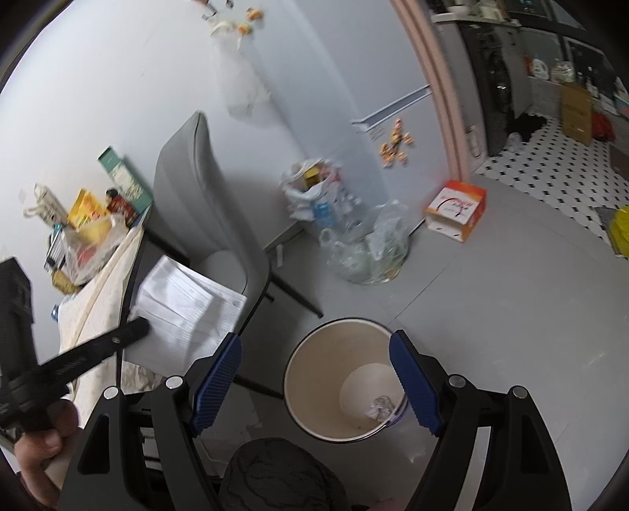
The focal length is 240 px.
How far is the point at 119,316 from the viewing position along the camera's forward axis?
12.15 inches

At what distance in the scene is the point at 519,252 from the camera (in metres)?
0.723

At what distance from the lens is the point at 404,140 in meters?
0.761

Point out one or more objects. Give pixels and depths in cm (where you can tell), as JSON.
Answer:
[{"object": "cream bin", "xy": [311, 377], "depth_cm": 50.2}, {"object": "mask", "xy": [189, 311], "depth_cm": 18.6}, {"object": "orange-and-white box", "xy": [456, 212], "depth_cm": 86.2}, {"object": "counter", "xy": [98, 299]}, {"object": "grey chair", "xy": [205, 220]}, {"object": "crumpled receipt", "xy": [381, 407], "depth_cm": 51.1}]

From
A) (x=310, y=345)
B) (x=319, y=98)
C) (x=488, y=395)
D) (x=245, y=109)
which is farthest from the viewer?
(x=245, y=109)

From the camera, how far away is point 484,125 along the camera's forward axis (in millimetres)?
943

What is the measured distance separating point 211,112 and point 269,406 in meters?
1.304

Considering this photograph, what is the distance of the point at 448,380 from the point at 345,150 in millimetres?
936

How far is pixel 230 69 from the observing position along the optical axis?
0.762 m

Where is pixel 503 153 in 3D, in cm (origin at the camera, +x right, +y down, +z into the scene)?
(121.0, -74.3, 105.6)

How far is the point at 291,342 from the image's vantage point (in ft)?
3.297

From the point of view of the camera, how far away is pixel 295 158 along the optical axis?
116.6 cm

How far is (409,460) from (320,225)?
94.9 cm

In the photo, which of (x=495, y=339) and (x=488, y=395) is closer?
(x=488, y=395)

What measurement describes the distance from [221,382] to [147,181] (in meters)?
1.165

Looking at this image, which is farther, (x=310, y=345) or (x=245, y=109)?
(x=245, y=109)

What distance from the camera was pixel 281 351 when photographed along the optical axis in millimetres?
994

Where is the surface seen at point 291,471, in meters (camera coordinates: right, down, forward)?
(-0.033, 0.296, 0.262)
